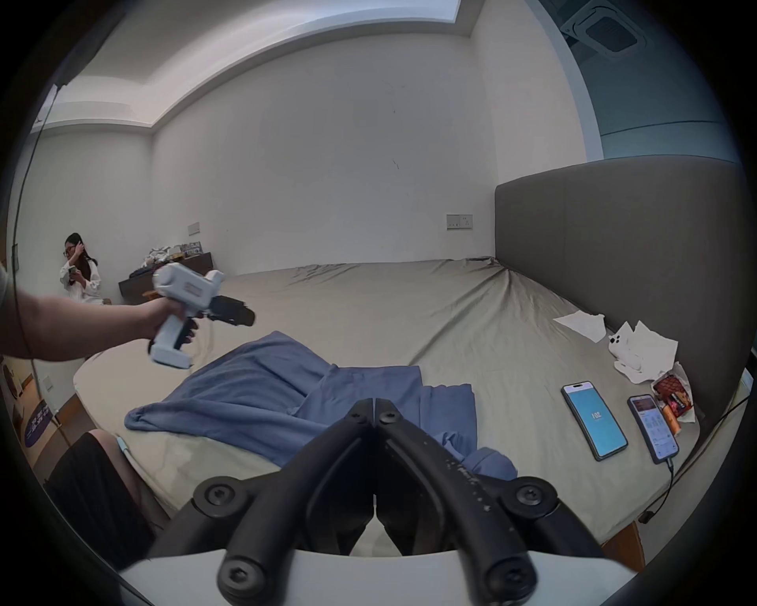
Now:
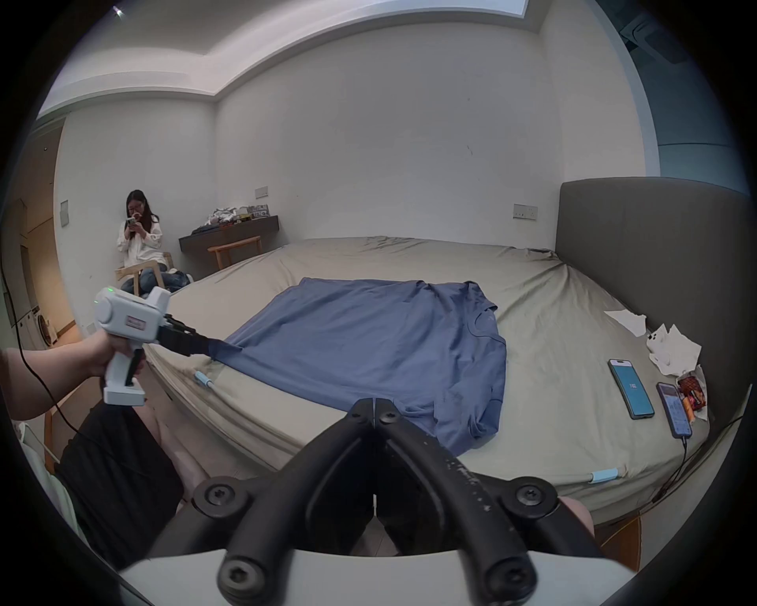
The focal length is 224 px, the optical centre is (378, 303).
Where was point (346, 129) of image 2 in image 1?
[271, 156]
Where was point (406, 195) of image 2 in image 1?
[333, 220]
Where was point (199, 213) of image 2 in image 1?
[136, 255]
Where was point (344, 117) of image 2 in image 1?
[269, 143]
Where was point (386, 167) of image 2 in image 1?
[311, 192]
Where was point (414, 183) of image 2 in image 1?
[340, 205]
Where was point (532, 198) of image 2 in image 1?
[465, 206]
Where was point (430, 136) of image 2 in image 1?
[354, 155]
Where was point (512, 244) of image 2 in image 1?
[448, 256]
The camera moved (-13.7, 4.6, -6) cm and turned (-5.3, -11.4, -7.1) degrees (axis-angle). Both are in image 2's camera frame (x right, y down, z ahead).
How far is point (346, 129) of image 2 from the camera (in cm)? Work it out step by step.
Same point in image 1: (271, 156)
Lens distortion: too large to triangulate
Depth ≈ 132.6 cm
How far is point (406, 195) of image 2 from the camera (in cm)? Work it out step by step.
Same point in image 1: (333, 220)
Lens distortion: too large to triangulate
Depth ≈ 143.5 cm
